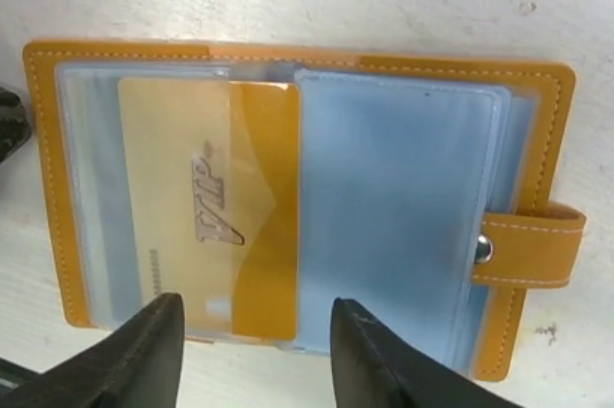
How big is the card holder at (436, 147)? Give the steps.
True size ≈ 16.6 cm
Opposite edges: (47, 193), (581, 225)
Size in pixels = sqrt((581 - 47)^2 + (225 - 193)^2) = 535 px
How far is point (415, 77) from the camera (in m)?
0.164
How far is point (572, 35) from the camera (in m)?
0.158
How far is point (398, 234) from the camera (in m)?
0.177
